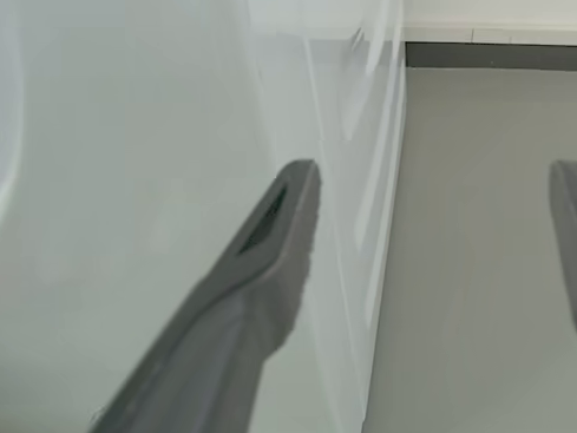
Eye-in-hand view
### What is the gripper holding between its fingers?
Nothing

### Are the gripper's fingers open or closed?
The gripper's fingers are open, with a wide gap between them.

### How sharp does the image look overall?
Soft and slightly blurry

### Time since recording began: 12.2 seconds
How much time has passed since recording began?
12.2 seconds

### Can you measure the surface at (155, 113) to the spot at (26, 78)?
Roughly 4.2 cm in a straight line.

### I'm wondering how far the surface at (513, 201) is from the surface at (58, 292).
Estimated: 48.7 cm.

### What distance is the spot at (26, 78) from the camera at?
It's roughly 21.0 cm from the lens.

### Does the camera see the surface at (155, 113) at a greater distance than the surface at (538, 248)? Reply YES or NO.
NO

